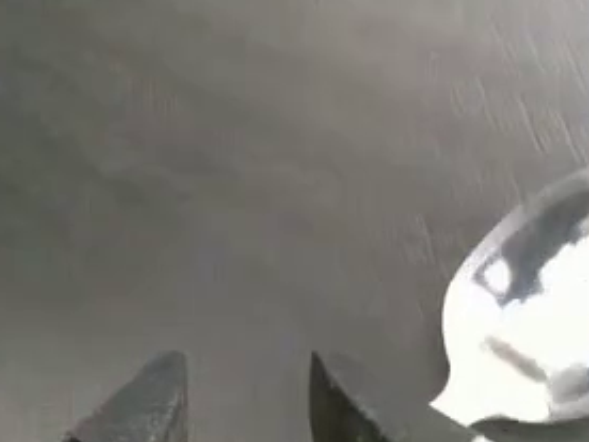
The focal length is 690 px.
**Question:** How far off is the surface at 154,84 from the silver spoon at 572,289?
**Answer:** 15.6 centimeters

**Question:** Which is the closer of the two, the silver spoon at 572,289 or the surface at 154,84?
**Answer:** The silver spoon at 572,289

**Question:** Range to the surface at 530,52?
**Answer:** 22.0 centimeters

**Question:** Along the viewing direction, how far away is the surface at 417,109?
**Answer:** 22.0 centimeters

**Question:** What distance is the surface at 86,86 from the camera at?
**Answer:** 26.2 centimeters

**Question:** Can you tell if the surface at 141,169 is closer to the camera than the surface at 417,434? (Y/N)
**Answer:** N

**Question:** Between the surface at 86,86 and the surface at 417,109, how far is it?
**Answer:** 12.5 centimeters

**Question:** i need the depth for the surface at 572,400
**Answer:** 16.3 centimeters

